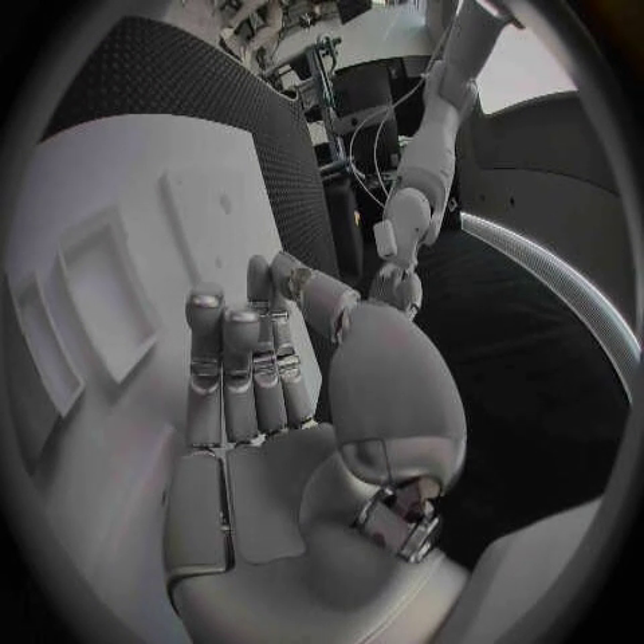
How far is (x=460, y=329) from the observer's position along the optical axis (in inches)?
31.64

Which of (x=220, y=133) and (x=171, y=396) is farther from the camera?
(x=220, y=133)

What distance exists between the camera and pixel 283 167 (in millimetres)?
293

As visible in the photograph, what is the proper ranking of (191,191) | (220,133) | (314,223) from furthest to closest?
(314,223), (220,133), (191,191)

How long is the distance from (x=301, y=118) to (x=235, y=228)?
469 mm

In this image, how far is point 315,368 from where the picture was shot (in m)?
0.37

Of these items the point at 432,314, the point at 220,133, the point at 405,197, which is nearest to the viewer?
the point at 220,133

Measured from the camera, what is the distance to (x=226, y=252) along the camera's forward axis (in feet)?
0.49

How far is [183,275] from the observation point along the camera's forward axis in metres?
0.11

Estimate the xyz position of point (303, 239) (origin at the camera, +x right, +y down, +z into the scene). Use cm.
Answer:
(-2.7, -14.0, 36.9)

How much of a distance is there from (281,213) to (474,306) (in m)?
1.20

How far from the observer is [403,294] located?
0.25 metres

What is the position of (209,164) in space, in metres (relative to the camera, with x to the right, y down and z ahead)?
(-0.102, -0.120, 0.129)

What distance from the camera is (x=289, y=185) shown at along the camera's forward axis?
0.31 metres

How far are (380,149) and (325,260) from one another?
857 mm

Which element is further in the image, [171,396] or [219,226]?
[219,226]

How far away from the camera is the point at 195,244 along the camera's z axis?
0.388 ft

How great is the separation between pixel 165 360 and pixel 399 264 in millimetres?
315

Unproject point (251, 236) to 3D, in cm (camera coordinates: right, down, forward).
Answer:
(-7.5, -7.8, 19.1)

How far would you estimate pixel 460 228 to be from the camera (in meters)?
1.95

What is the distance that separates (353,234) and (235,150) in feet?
4.24

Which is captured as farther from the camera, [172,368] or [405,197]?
[405,197]

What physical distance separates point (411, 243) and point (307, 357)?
0.23 metres
